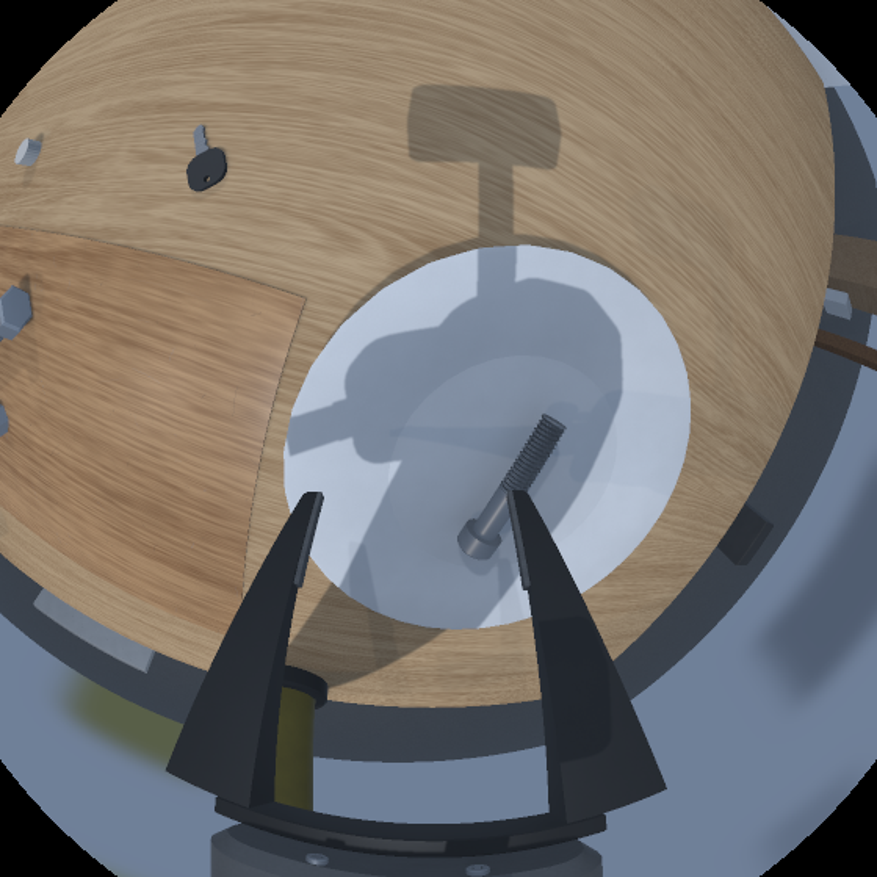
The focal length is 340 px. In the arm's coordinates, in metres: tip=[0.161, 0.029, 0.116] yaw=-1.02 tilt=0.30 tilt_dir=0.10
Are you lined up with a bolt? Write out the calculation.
Bolt: at (519, 478)
Going straight down, the gripper lands at: (406, 444)
Error right in the picture: about 0.059 m
Error up in the picture: about -0.017 m
Picture right, in the arm's axes = (cos(yaw), sin(yaw)) = (cos(-1.02), sin(-1.02)) = (0.523, -0.852)
Picture up, in the arm's axes = (-sin(yaw), cos(yaw)) = (0.852, 0.523)
Move = error right * picture right + error up * picture up = 0.059 * (0.523, -0.852) + (-0.017) * (0.852, 0.523) = (0.016, -0.059) m
Target = tip + move = (0.161, 0.029) + (0.016, -0.059) = (0.177, -0.030) m
Length of the move = sqrt(0.016^2 + (-0.059)^2) = 0.061 m
Lined up (within 0.02 m)? 0.061 >= 0.02, so no
